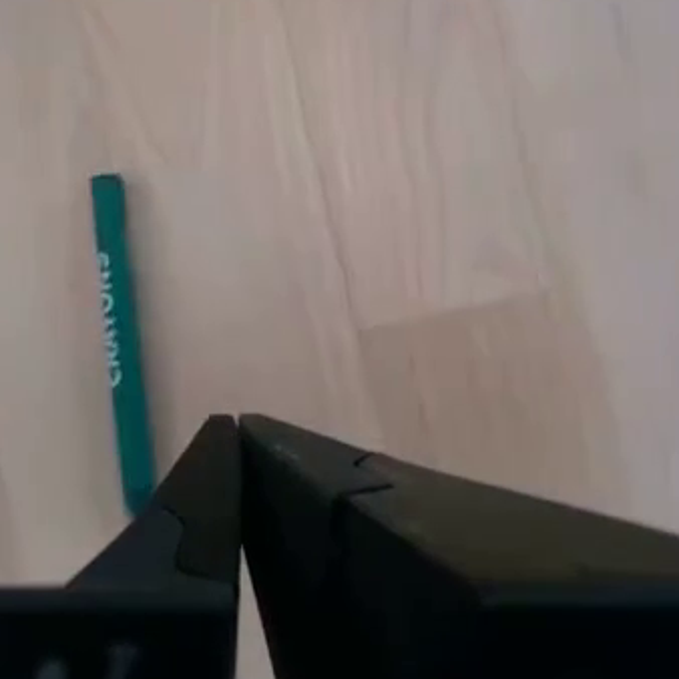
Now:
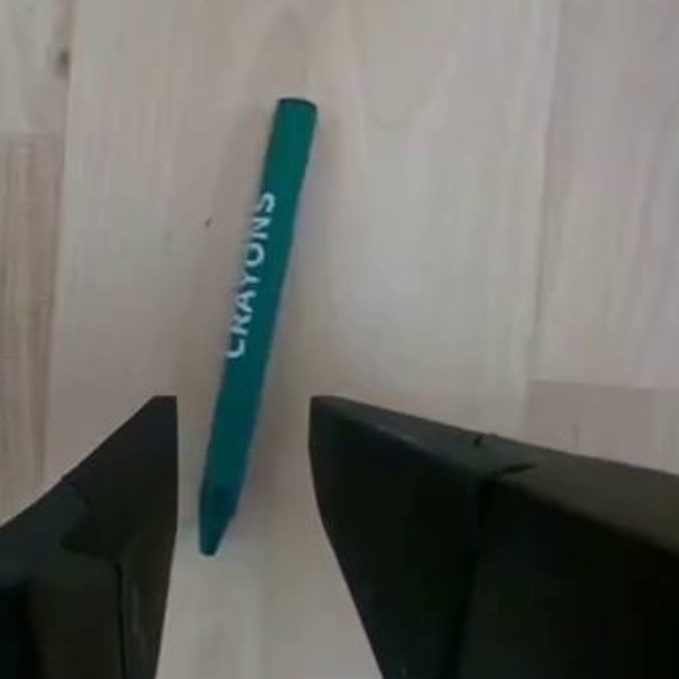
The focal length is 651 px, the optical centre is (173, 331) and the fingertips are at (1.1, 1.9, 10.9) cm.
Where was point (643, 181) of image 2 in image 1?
[399, 141]
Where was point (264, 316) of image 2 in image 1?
[128, 346]
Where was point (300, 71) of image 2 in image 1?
[102, 147]
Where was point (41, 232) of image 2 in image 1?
out of view
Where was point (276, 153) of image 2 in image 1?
[100, 221]
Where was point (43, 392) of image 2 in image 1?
out of view
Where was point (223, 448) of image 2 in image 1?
[132, 456]
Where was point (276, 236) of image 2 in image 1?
[118, 283]
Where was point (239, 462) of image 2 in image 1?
[147, 463]
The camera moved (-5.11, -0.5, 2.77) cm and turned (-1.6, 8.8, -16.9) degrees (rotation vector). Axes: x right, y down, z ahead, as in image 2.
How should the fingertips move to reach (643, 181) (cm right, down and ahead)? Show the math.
In image 1: (399, 141)
Lens distortion: small
Without the rotation = (399, 141) rotated by (1.6, -8.8, 16.9) degrees = (340, 188)
Disparity in x = 340 - 643 = -303 px
Pixels from centre = 340 - 173 = 167 px
Depth = (focal length * move right - pixels from centre * move ahead) / disparity = (651 * (-5.11) - 167 * 2.77) / (-303) = (-3326.61 - 462.59) / (-303) = -3789.2 / (-303) = 12.5 cm
Right of the camera = (x - centre x) * depth / focal length = (643 - 173) * 12.5 / 651 = 9.0 cm
Down from the camera = (y - centre y) * depth / focal length = (181 - 331) * 12.5 / 651 = -2.9 cm
From the fingertips = (right, down, depth) - fingertips = (9.0, -2.9, 12.5) - (1.1, 1.9, 10.9) = (7.9, -4.8, 1.6) cm
Would closing now pinch that exact spot? no
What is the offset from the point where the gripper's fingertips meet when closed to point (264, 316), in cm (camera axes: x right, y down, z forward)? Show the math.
In image 1: (128, 346)
Lens distortion: small
Without the rotation = (128, 346) rotated by (1.6, -8.8, 16.9) degrees = (27, 299)
Disparity in x = 27 - 264 = -237 px
Pixels from centre = 27 - 173 = -146 px
Depth = (focal length * move right - pixels from centre * move ahead) / disparity = (651 * (-5.11) - (-146) * 2.77) / (-237) = (-3326.61 - (-404.42)) / (-237) = -2922.19 / (-237) = 12.3 cm
Right of the camera = (x - centre x) * depth / focal length = (264 - 173) * 12.3 / 651 = 1.7 cm
Down from the camera = (y - centre y) * depth / focal length = (316 - 331) * 12.3 / 651 = -0.3 cm
From the fingertips = (right, down, depth) - fingertips = (1.7, -0.3, 12.3) - (1.1, 1.9, 10.9) = (0.6, -2.2, 1.4) cm
Would closing now pinch that exact spot? no
